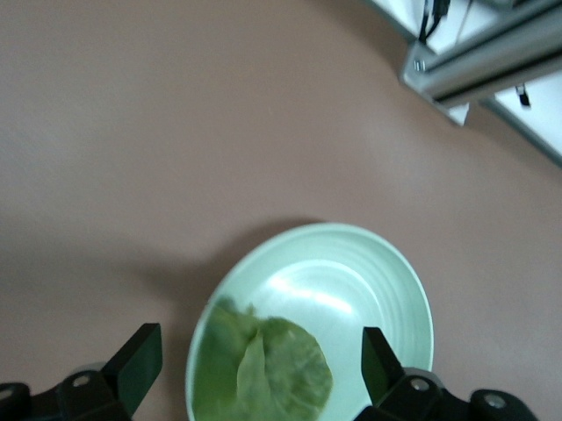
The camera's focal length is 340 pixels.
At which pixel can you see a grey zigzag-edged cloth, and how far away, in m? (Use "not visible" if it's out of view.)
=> not visible
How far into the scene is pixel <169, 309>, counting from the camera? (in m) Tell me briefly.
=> Roughly 0.226 m.
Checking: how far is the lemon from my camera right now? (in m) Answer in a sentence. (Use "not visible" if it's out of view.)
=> not visible
